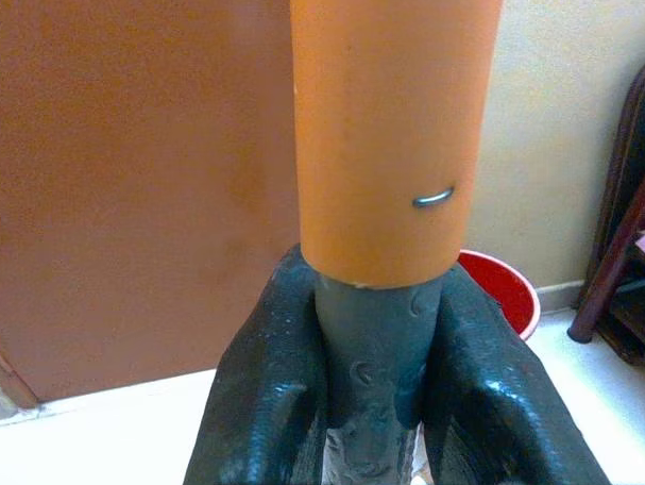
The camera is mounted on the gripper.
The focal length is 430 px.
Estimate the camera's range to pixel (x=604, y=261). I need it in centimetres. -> 86.8 centimetres.
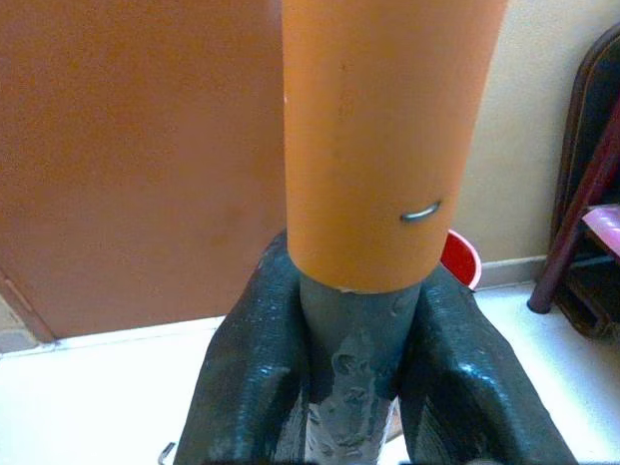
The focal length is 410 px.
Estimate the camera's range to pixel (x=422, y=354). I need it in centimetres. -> 6.6 centimetres.
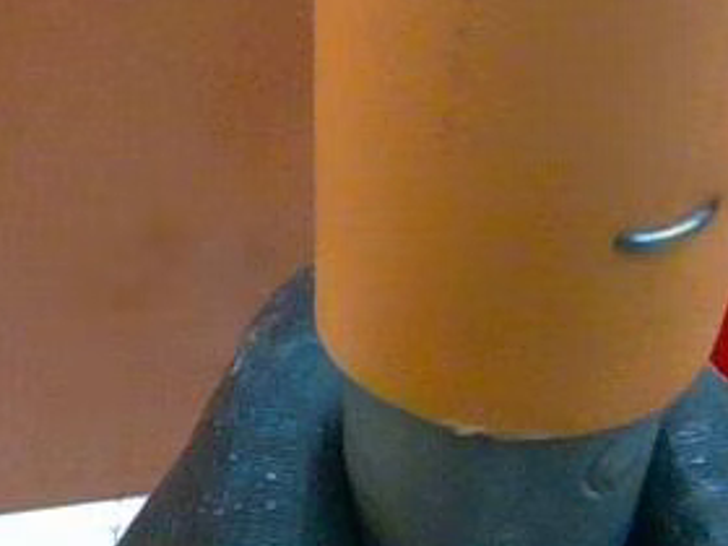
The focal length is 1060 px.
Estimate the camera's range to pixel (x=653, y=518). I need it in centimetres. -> 6.8 centimetres.
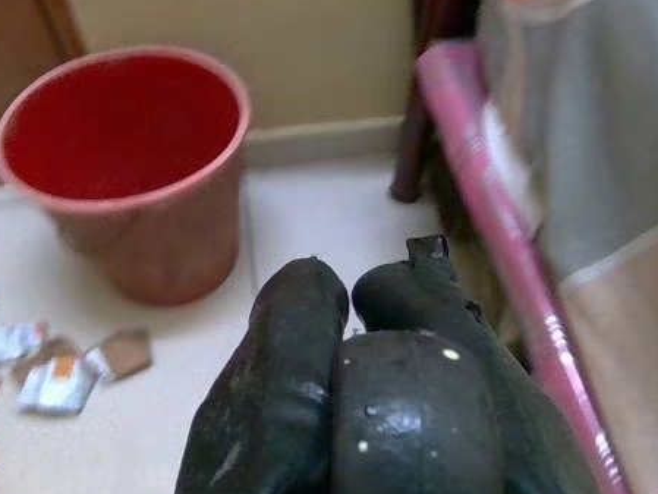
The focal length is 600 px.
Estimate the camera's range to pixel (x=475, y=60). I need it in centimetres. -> 64.8 centimetres.
